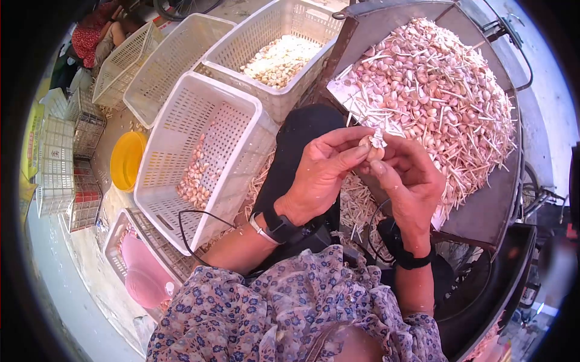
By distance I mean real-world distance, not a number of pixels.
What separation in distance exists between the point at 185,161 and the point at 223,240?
673mm

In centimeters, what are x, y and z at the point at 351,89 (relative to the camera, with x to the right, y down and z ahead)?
(13.0, -26.6, 42.8)

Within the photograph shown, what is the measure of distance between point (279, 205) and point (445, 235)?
53.8 cm

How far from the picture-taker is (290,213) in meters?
0.225

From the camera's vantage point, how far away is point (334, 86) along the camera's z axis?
0.417 m

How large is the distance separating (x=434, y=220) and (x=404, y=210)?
0.442 m

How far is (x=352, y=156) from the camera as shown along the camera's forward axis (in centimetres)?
19.4

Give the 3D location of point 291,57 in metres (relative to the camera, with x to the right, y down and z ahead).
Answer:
(-0.054, -0.614, 0.701)

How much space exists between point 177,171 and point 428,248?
2.949 feet

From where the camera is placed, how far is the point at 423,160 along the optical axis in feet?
0.513

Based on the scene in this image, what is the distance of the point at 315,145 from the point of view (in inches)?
8.56

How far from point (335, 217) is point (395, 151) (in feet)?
0.701

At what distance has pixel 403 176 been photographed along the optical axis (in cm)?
21.0

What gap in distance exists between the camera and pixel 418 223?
6.68 inches

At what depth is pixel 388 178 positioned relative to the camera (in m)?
0.171

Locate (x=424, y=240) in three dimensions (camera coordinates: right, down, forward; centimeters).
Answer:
(14.6, 6.0, 18.1)

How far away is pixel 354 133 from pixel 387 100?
0.333m

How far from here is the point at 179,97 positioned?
0.481 meters
